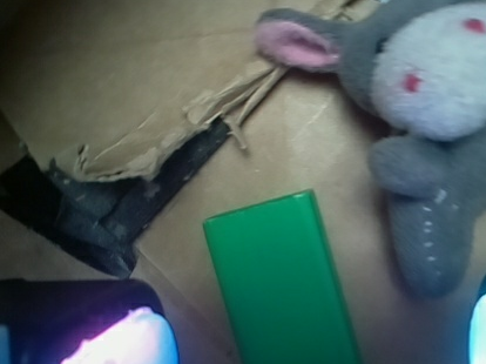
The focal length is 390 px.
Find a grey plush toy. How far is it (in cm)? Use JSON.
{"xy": [440, 62], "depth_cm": 7.1}
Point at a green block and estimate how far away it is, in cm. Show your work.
Position in the image: (274, 262)
Edge pixels: (235, 335), (344, 304)
Span in the image = √((344 - 235)² + (335 - 304)²) = 113 px
Physical span ≈ 2.9 cm
Depth = focal length × physical span / span in the image = 390 × 2.9 / 113 = 10.0 cm
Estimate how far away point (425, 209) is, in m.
0.083
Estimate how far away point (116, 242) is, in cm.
11.4
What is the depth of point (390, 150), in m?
0.079
